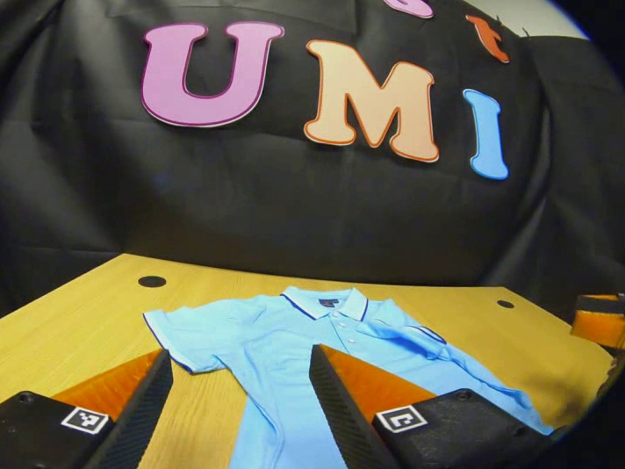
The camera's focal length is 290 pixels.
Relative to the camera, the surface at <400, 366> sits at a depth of 31 cm.
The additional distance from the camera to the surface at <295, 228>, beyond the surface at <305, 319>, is 17 cm.
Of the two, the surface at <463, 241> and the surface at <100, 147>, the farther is the surface at <463, 241>.
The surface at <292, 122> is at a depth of 55 cm.
